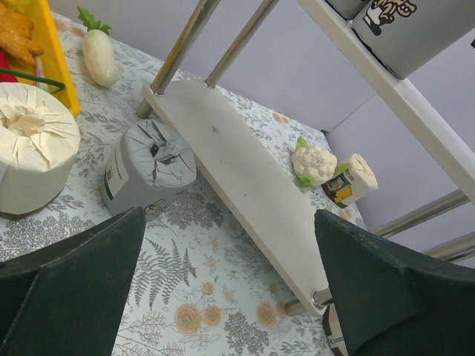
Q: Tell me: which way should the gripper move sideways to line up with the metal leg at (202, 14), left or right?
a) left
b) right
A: a
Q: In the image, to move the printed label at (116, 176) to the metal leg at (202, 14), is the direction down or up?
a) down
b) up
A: b
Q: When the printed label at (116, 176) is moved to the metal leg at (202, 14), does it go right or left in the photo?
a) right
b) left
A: a
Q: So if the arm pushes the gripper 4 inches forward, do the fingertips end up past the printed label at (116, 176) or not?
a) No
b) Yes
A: a
